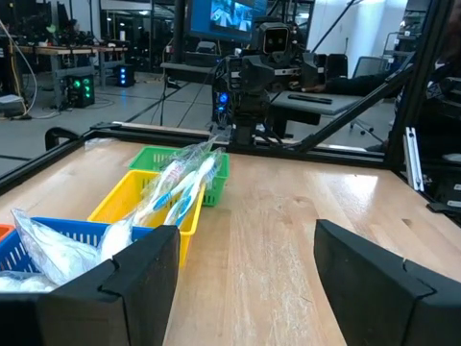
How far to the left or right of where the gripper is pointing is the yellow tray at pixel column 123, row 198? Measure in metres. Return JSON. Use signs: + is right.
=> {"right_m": -0.136}
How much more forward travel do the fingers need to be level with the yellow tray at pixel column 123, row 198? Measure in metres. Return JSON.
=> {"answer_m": 0.284}
